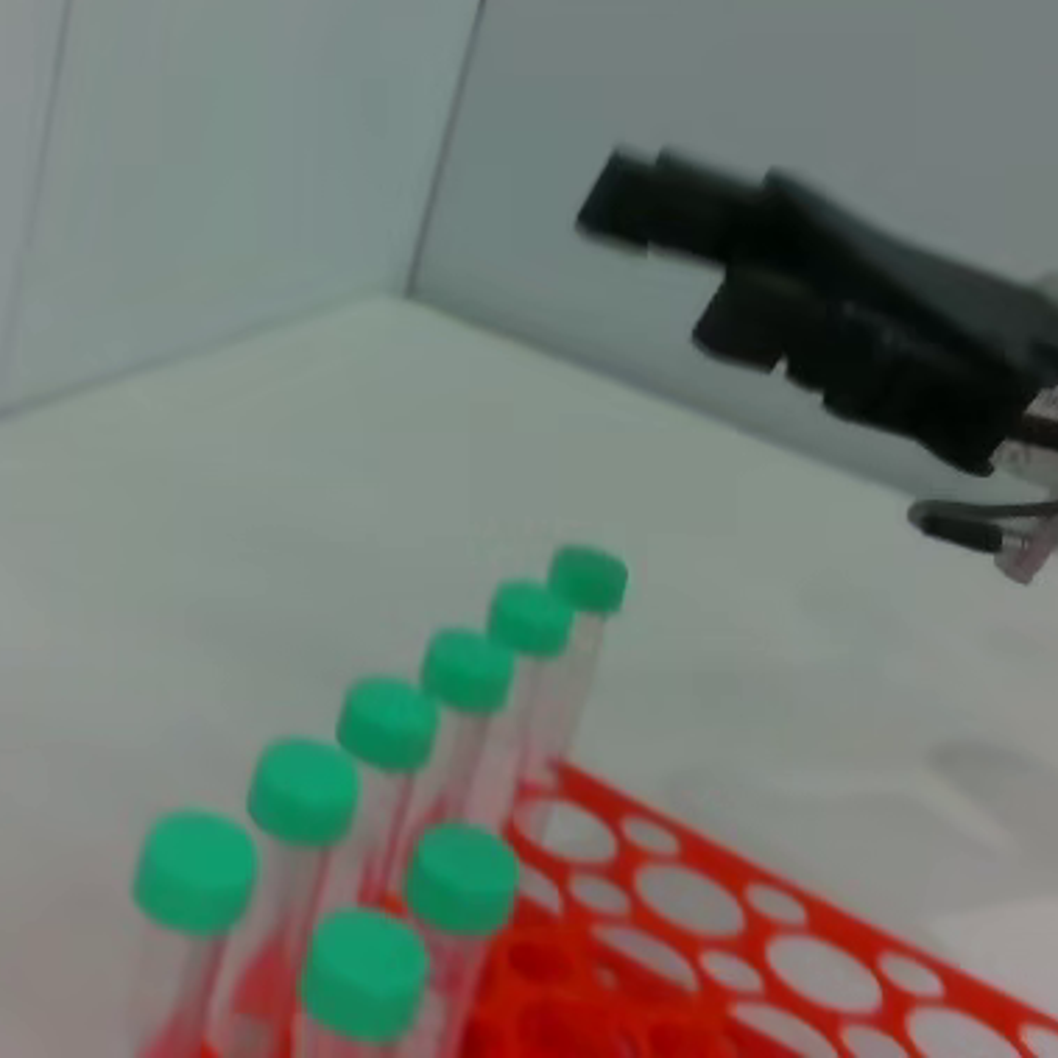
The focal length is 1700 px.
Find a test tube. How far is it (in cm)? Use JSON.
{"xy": [369, 961], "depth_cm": 28.1}
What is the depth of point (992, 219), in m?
0.89
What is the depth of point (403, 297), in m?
1.05
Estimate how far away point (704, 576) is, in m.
0.76
